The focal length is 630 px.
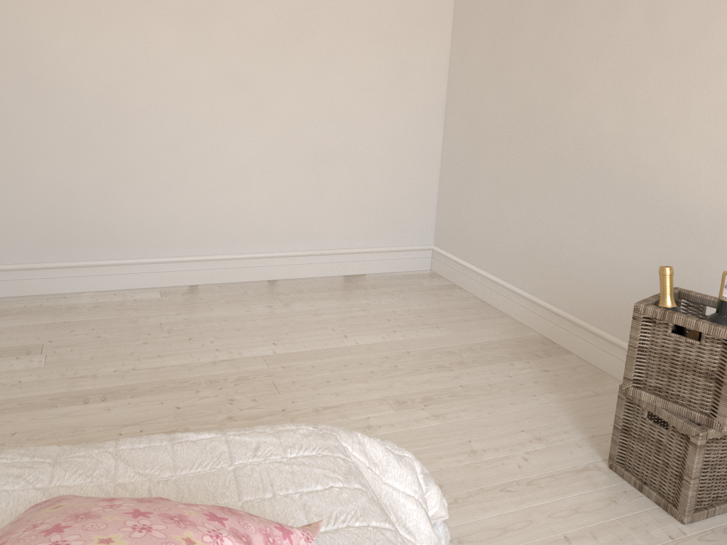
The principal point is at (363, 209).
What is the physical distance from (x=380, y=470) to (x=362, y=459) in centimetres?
5

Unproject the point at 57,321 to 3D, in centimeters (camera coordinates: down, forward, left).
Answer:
(49, 271, 132)

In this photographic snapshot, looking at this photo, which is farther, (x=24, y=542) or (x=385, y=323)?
(x=385, y=323)

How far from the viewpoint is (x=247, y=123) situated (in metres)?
3.25

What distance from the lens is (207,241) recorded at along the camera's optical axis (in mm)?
3295

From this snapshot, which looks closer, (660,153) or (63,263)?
(660,153)

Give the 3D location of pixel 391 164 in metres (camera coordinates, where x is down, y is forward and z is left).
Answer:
(-0.26, 3.63, -0.16)

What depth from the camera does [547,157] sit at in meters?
2.87

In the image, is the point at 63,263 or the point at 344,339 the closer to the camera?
the point at 344,339

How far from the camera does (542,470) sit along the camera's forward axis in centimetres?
185

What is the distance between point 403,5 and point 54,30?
1767 mm

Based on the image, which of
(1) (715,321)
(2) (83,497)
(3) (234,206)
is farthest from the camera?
(3) (234,206)

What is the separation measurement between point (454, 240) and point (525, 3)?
4.41 ft

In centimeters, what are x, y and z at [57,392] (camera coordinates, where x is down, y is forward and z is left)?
(62, 212, 104)

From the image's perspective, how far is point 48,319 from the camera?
2726 mm

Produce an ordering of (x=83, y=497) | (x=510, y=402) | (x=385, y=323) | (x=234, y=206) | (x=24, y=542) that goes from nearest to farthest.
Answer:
1. (x=24, y=542)
2. (x=83, y=497)
3. (x=510, y=402)
4. (x=385, y=323)
5. (x=234, y=206)

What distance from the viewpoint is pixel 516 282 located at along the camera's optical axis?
3.10 metres

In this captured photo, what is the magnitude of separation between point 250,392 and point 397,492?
3.92 ft

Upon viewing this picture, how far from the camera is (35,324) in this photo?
8.74ft

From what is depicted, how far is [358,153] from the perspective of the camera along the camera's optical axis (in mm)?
3535

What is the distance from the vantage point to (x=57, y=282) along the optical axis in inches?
119

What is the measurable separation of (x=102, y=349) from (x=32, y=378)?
0.30 metres

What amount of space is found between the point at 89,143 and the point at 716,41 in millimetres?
2649
